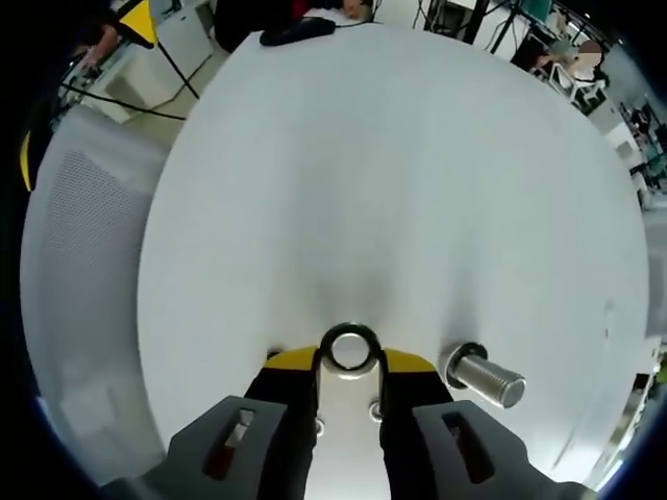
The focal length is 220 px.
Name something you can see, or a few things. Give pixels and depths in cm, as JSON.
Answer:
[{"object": "counter", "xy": [396, 188], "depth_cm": 15.2}, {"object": "washer", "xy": [349, 329], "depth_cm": 12.1}]

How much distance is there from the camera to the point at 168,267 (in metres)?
0.148

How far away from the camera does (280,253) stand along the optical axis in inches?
5.77

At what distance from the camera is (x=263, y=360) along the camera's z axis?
135 mm

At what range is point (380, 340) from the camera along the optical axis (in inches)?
5.34

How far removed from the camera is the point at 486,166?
155 millimetres

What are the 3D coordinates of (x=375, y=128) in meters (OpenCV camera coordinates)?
(0.029, -0.105, 0.162)

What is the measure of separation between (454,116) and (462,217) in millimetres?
111

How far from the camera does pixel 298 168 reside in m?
0.157

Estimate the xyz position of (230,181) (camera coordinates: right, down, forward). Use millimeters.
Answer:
(-90, -60, 158)

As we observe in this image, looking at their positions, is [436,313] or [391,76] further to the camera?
[391,76]

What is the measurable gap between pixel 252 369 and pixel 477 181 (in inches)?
8.99

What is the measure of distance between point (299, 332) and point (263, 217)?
0.085 metres

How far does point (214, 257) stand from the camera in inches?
5.81

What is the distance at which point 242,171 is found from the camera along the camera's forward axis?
15.9cm

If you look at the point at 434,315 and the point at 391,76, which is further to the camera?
the point at 391,76

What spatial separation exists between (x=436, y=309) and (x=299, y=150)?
0.513 ft

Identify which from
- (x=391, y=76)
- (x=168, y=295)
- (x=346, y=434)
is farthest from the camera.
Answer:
(x=391, y=76)
